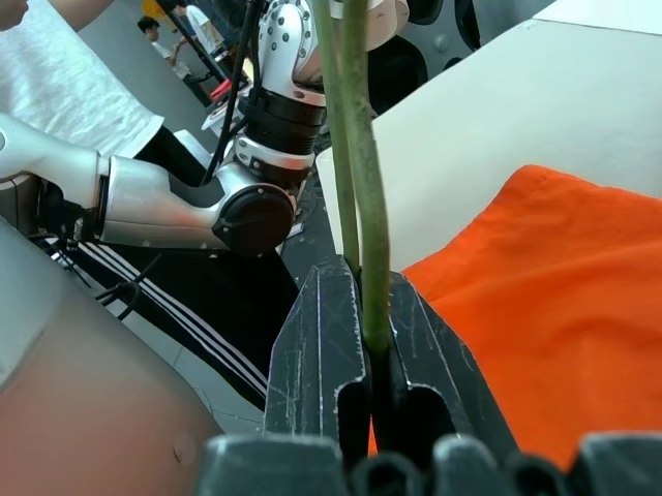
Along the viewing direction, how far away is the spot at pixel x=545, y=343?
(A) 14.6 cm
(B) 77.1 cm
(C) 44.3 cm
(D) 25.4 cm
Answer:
(D) 25.4 cm
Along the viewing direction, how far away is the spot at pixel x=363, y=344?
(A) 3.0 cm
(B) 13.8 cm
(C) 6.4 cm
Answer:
(C) 6.4 cm
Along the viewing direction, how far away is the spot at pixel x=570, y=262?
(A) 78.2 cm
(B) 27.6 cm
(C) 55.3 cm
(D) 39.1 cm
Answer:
(B) 27.6 cm
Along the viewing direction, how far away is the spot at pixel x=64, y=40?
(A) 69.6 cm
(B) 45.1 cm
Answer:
(A) 69.6 cm
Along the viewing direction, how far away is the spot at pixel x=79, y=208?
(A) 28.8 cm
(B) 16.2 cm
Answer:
(A) 28.8 cm
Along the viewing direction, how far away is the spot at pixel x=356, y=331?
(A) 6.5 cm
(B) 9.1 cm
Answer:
(A) 6.5 cm
